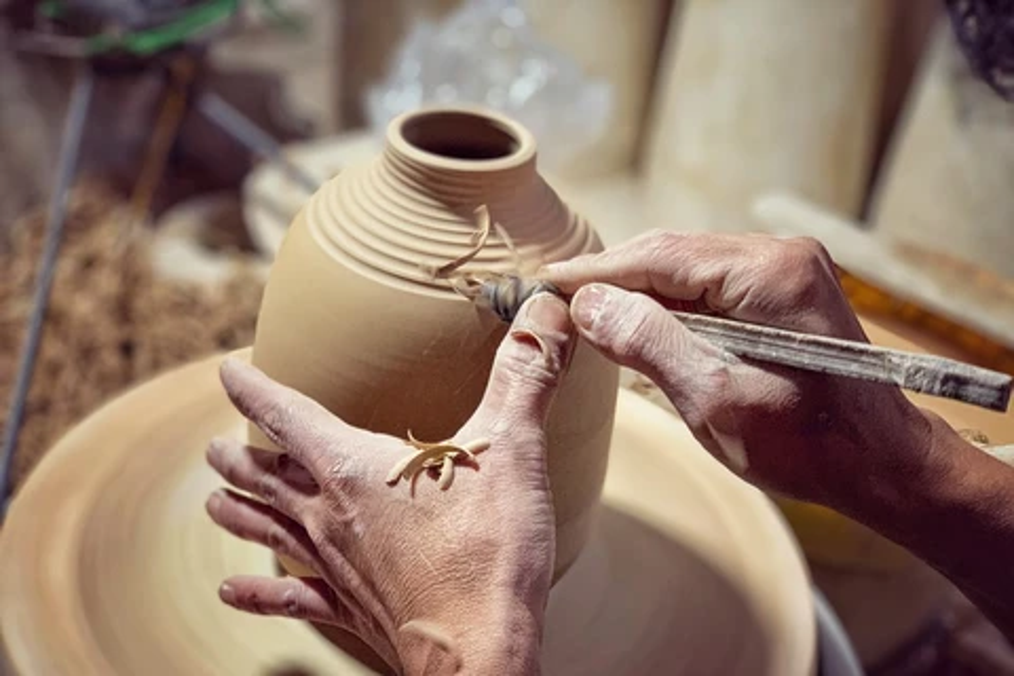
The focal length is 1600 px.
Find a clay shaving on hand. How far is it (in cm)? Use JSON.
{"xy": [434, 459], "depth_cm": 55.1}
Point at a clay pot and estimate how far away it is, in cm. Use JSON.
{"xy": [412, 315], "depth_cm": 58.8}
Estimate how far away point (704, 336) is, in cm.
53.4
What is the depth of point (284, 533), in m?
0.609
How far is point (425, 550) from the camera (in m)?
0.542
